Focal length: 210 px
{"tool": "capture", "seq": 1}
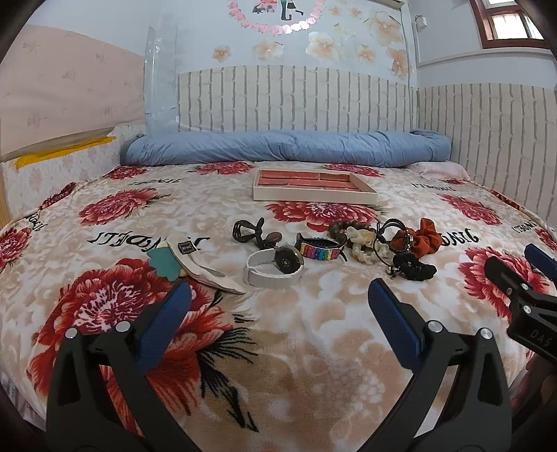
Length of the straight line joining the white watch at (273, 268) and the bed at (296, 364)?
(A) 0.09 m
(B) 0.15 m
(B) 0.15 m
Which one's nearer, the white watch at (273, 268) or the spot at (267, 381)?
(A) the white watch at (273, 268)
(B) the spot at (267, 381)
(B) the spot at (267, 381)
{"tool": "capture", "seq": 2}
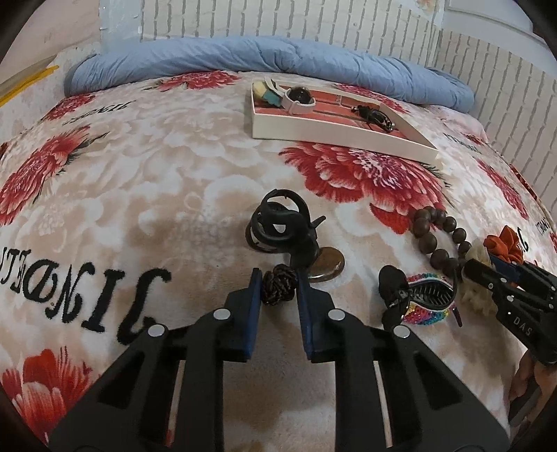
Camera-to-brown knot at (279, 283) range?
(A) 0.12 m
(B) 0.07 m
(A) 0.12 m
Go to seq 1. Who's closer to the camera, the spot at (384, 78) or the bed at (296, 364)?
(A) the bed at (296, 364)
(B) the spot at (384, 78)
(A) the bed at (296, 364)
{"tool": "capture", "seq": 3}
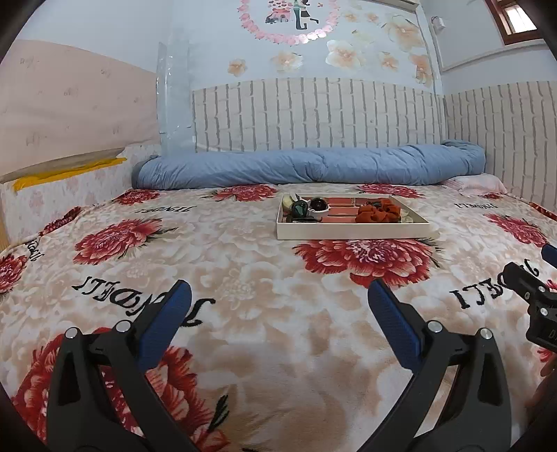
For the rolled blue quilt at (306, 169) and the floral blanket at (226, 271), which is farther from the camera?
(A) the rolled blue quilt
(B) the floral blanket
(A) the rolled blue quilt
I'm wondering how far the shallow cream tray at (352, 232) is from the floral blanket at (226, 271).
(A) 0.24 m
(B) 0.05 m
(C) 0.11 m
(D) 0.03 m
(A) 0.24 m
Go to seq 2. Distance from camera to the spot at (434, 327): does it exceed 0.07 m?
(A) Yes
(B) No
(A) Yes
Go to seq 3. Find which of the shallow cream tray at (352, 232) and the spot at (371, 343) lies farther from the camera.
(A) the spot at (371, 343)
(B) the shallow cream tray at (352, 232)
(B) the shallow cream tray at (352, 232)
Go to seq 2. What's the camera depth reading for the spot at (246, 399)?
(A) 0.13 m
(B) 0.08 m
(B) 0.08 m
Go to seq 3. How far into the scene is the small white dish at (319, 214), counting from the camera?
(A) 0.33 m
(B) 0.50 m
(B) 0.50 m
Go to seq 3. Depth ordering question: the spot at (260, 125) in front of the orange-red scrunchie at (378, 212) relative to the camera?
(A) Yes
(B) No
(B) No
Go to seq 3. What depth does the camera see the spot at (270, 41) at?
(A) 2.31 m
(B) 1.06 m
(B) 1.06 m
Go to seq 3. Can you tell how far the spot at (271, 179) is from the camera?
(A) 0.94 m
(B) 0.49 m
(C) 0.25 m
(A) 0.94 m
